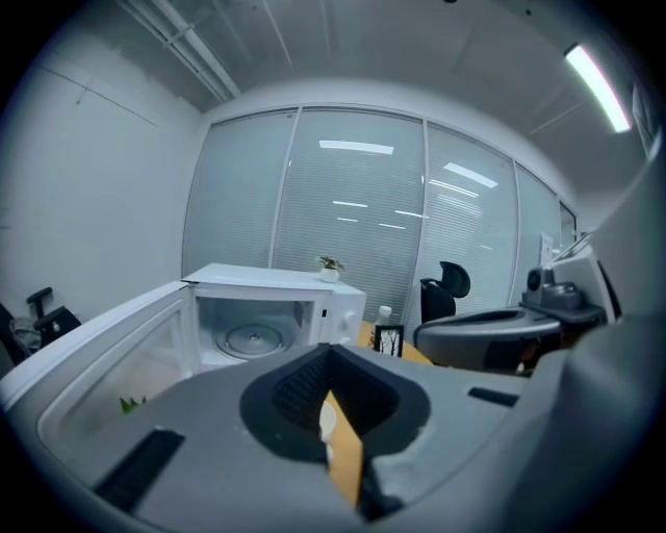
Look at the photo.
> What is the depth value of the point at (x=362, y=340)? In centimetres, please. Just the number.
62.9
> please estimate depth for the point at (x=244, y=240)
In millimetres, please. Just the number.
1178
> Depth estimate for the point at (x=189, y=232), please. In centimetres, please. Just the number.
122.2
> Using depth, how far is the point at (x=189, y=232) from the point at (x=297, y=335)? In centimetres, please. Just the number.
159.0
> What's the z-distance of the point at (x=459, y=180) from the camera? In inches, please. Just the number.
38.8
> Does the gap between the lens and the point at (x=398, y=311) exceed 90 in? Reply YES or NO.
NO
